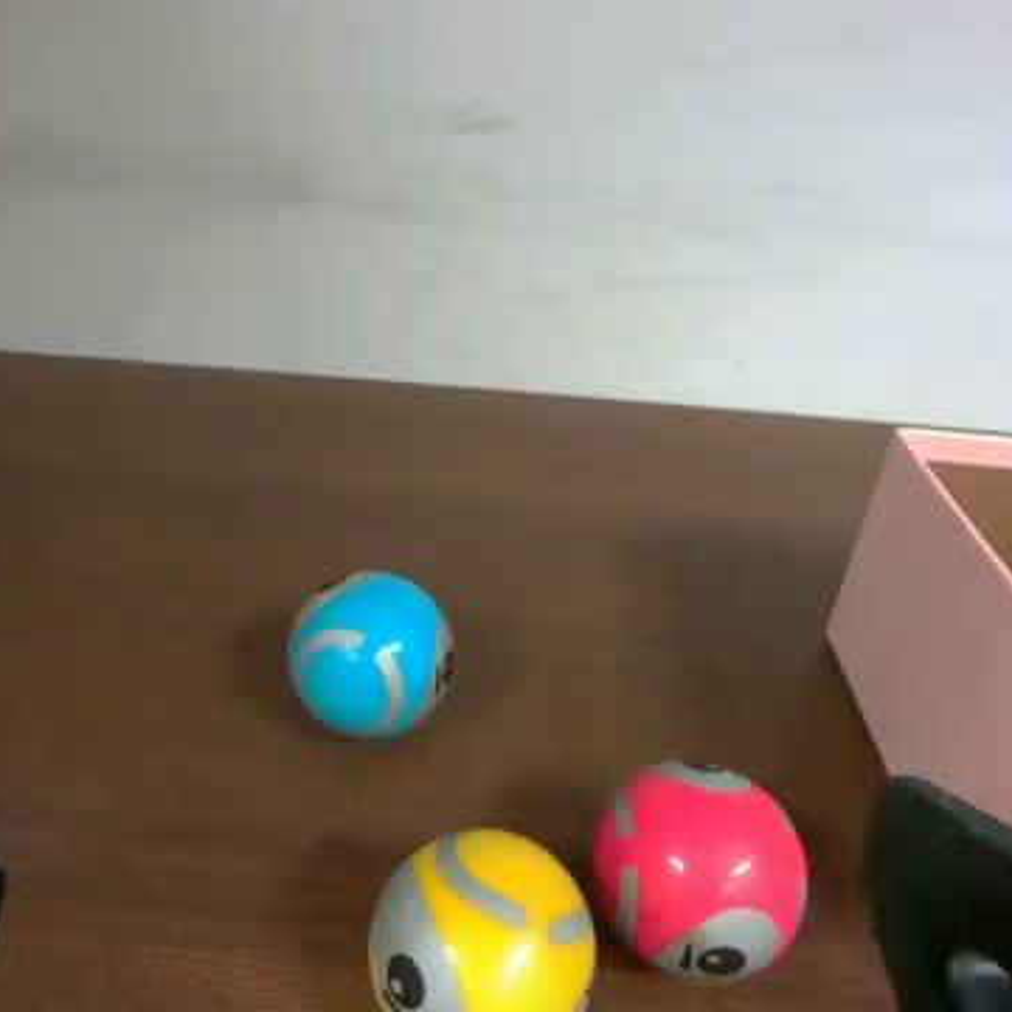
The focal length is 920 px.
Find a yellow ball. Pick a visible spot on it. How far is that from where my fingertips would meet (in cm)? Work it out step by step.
Where the fingertips would meet: at (428, 831), depth ≈ 9.5 cm
Yellow ball: at (482, 945), depth ≈ 21.9 cm
Forward = object depth - fingertip depth = 21.9 - 9.5 = 12.4 cm
Right of the fingertips ≈ 1.2 cm
Down from the fingertips ≈ 7.1 cm
Total distance = √(forward² + right² + down²) = √(12.4² + 1.2² + 7.1²) = 14.3 cm
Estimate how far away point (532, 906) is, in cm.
22.8
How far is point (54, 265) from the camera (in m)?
0.630
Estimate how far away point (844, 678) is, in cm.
38.7
